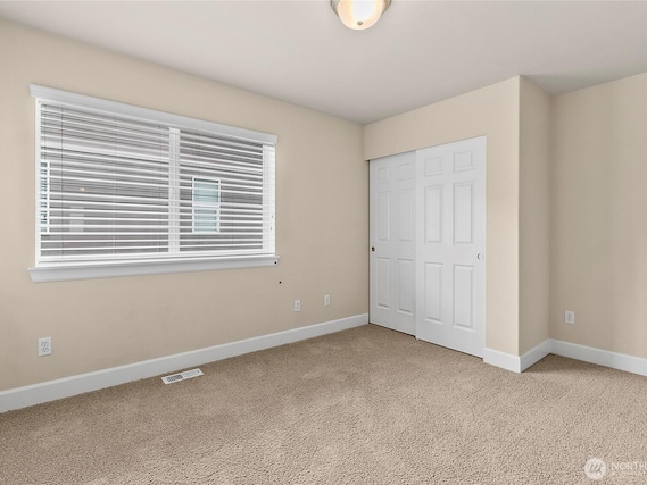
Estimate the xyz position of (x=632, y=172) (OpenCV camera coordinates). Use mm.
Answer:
(2583, -588, 2975)

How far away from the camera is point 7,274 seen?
2.31 m

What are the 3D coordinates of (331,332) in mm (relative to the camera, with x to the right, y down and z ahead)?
(94, 1035, 4120)

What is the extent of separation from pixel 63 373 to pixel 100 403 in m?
0.37

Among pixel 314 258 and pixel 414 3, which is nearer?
pixel 414 3

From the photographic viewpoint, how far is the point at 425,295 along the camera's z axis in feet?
12.6

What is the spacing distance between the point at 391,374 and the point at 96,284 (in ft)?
7.83

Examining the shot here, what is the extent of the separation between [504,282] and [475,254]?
0.37 metres

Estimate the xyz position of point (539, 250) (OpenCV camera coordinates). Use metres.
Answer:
(2.00, 0.07, 3.30)

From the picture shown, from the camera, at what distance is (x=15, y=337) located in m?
2.34

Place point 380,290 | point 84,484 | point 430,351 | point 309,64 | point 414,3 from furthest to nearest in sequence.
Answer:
point 380,290 > point 430,351 > point 309,64 > point 414,3 > point 84,484

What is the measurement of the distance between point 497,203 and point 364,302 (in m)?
2.02

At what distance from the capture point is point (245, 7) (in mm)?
2106

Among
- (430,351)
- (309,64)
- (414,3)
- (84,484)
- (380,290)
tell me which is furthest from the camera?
(380,290)

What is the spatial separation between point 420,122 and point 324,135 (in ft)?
3.41

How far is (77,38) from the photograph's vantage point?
247cm

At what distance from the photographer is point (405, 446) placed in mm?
1956

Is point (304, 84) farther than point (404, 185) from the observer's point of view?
No

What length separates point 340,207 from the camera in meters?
4.20

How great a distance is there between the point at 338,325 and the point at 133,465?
264cm

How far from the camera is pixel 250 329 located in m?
3.48

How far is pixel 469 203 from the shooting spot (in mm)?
3401

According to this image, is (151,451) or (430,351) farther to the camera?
(430,351)
